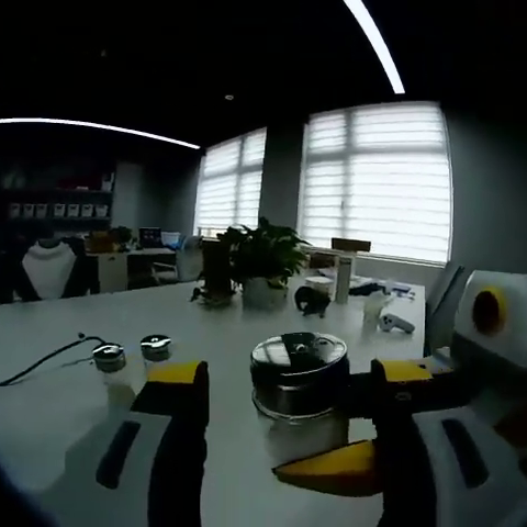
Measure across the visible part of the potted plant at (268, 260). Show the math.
Physical size ≈ 33.0 cm
Edges: (258, 227), (281, 304)
Size in pixels = √((281 - 258)² + (304 - 227)²) = 80 px
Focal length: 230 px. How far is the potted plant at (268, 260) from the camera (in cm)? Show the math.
Distance = focal length × physical size / size in pixels = 230 × 33.0 / 80 = 94.9 cm
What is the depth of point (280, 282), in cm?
93.8
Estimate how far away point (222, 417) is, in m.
0.31
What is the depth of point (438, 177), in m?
1.80
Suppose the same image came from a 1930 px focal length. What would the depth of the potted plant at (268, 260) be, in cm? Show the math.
Distance = focal length × physical size / size in pixels = 1930 × 33.0 / 80 = 796.1 cm
